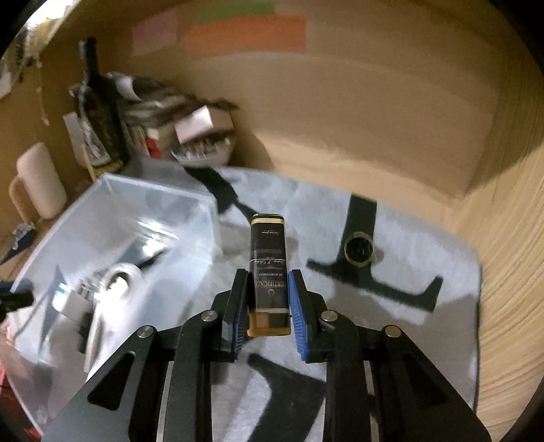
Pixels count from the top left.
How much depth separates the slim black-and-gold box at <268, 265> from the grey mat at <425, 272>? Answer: ~7.5 cm.
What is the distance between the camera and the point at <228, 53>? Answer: ~25.3 cm.
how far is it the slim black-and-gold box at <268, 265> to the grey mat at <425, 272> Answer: ~20.8 cm.
